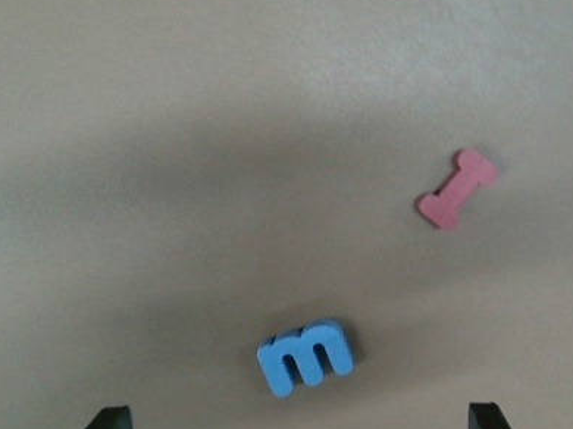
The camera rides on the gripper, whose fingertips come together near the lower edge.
Q1. Check whether the end effector's approach axis comes within 2 cm of the blue letter.
A1. yes

Q2. fingertips to the blue letter, forward component along the gripper's pointing direction only?
A2. 7.1 cm

